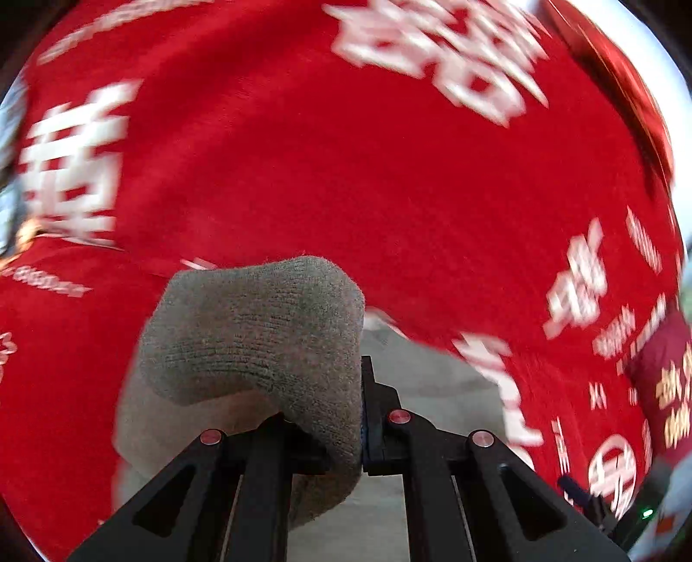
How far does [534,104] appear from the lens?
0.577 ft

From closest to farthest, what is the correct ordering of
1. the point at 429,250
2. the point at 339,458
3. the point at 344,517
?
the point at 339,458 → the point at 344,517 → the point at 429,250

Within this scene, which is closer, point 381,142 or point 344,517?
point 344,517

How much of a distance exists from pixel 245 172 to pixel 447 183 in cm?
18.7

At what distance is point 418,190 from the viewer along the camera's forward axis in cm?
22.6

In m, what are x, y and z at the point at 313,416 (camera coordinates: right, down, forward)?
(-0.010, 0.035, 0.070)

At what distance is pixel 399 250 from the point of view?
25.3 centimetres

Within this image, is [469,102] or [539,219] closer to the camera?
[469,102]

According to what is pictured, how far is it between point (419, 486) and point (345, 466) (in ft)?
0.100

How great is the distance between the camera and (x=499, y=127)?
0.636 ft

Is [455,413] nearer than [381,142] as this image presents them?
No

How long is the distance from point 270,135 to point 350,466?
0.241 meters

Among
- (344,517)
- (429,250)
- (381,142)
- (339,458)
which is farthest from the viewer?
(429,250)

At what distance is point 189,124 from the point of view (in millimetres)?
184

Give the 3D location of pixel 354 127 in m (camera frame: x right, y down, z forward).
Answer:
(0.006, -0.143, 0.198)

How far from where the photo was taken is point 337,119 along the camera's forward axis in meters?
0.194

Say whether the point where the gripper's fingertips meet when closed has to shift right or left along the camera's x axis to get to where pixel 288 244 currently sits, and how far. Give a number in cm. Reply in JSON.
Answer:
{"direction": "left", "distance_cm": 5.6}

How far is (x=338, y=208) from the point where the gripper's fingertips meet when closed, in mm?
151

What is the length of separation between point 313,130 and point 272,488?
23.9 centimetres

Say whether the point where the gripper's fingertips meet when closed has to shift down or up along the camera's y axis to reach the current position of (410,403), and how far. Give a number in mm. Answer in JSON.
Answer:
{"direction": "down", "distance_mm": 85}

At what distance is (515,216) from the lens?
23.9cm

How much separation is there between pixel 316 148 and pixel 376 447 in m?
0.222

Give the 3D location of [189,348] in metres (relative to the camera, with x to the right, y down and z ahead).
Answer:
(-0.048, 0.017, 0.069)

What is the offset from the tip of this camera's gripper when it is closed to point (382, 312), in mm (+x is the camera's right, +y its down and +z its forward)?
(40, -13, 176)

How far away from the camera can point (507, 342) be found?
355mm

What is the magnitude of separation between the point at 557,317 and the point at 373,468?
40.9 cm

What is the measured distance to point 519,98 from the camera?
175 mm
